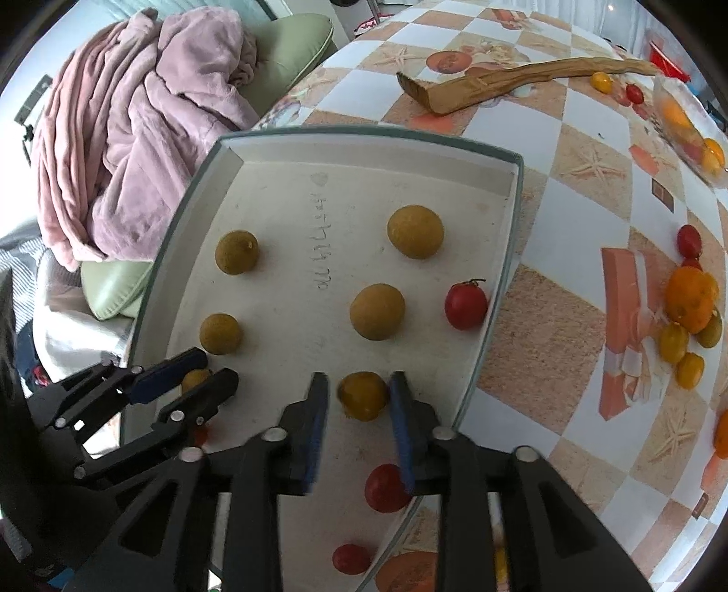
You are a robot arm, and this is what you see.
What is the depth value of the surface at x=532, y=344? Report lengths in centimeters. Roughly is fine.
12 centimeters
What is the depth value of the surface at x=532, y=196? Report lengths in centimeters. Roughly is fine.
13 centimeters
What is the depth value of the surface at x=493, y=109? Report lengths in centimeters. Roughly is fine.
15 centimeters
